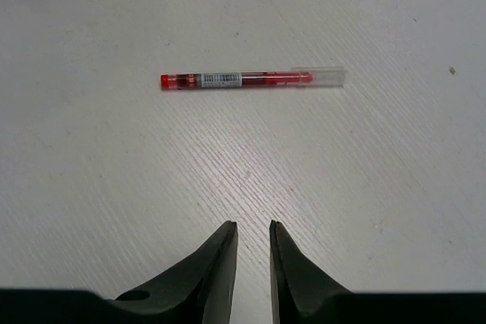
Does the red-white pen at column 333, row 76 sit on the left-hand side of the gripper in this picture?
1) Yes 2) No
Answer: 2
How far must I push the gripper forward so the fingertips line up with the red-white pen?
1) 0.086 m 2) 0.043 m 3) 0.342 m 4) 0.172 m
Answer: 4
